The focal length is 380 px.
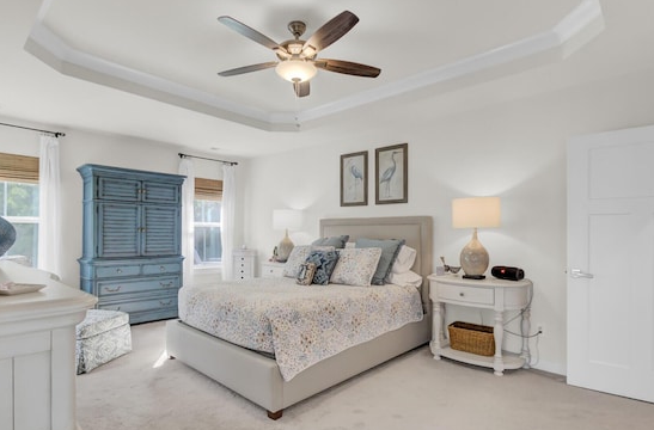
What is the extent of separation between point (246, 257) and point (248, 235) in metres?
0.56

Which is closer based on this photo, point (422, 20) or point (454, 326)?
point (422, 20)

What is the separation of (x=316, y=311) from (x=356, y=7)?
2093 mm

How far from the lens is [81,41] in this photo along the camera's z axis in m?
2.85

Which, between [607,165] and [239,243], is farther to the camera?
[239,243]

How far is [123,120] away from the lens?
4.21 metres

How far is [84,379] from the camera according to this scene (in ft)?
9.80

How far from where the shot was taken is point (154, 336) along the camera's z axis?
421 centimetres

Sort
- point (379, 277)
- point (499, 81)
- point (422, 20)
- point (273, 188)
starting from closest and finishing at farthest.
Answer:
point (422, 20) → point (499, 81) → point (379, 277) → point (273, 188)

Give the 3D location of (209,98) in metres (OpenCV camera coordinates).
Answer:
(-1.26, -1.25, 4.05)

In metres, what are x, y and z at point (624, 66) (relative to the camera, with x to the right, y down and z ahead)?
(2.24, -1.12, 2.89)

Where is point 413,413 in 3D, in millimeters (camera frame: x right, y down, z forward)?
(572, 1327, 2511)

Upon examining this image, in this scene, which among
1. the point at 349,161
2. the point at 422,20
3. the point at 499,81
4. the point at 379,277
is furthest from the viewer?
the point at 349,161

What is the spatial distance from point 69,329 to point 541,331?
360 cm

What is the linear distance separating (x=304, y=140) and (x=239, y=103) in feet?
3.69

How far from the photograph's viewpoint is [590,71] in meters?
2.96

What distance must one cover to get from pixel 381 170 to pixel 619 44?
2.49 meters

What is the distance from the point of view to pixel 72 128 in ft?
15.1

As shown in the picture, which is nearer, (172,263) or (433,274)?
(433,274)

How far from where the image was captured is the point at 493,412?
8.34 feet

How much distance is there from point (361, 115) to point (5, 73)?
3.15 meters

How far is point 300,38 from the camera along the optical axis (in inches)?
115

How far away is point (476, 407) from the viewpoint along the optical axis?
2.61m
